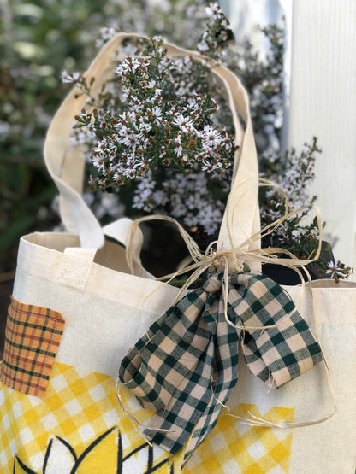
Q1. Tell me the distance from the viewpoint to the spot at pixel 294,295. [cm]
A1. It's about 70.7 centimetres away.

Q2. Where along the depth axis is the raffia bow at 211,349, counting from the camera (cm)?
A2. Around 70.7 centimetres.

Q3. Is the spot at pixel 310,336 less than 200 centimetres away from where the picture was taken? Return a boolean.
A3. true

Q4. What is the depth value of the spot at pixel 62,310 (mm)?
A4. Roughly 748 millimetres.

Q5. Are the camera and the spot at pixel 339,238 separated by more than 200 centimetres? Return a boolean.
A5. false

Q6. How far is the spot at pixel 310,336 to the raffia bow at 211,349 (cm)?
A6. It comes to 9.9 centimetres.

